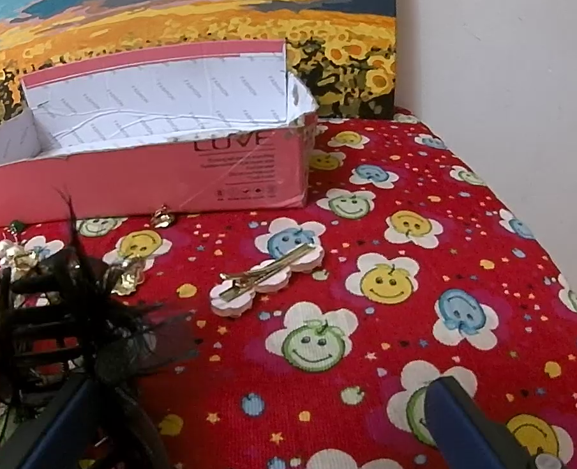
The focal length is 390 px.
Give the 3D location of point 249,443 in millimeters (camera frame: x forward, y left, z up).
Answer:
(119, 12, -71)

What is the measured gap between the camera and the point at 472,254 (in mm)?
212

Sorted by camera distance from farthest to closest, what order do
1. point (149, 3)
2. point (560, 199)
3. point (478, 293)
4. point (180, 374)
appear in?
point (560, 199) → point (149, 3) → point (478, 293) → point (180, 374)

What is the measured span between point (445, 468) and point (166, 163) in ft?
0.680

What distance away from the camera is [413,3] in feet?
1.319

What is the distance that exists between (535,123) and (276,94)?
15.66 inches

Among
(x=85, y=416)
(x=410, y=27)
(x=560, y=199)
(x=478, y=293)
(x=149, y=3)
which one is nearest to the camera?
(x=85, y=416)

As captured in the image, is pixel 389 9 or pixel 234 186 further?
pixel 389 9

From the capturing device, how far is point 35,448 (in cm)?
6.2

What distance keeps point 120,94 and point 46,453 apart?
1.197ft

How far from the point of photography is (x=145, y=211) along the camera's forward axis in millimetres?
241

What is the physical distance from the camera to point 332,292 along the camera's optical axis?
0.613ft

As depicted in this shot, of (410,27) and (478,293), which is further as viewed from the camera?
(410,27)

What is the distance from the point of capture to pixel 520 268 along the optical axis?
0.657 feet

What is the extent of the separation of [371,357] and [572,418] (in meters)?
0.095

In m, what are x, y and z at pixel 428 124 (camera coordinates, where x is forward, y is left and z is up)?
(0.482, -0.186, 0.147)

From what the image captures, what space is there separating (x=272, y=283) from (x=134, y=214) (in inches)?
4.57

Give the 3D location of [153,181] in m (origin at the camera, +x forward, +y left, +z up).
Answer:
(0.227, 0.082, 0.033)

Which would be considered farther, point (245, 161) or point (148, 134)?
point (148, 134)

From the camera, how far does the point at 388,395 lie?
0.446 ft

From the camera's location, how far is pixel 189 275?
197 mm

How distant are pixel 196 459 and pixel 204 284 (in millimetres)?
94

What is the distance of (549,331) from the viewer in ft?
0.520
